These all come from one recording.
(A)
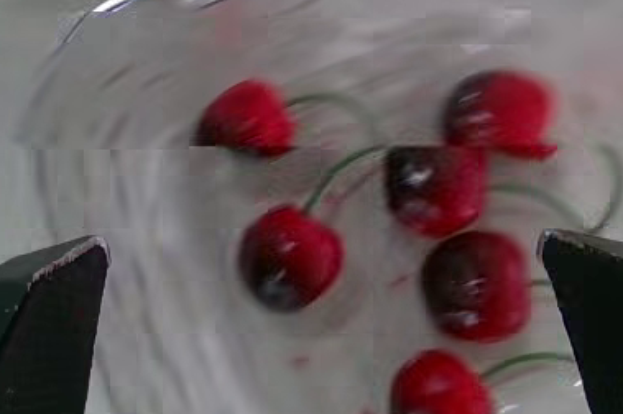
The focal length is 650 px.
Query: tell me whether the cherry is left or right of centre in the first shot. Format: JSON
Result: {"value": "right"}
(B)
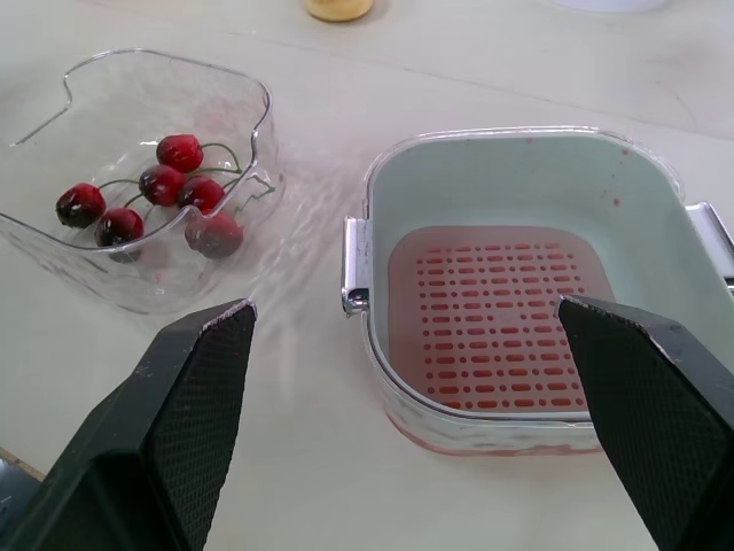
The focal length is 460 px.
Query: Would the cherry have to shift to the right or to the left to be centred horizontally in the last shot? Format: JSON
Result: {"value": "right"}
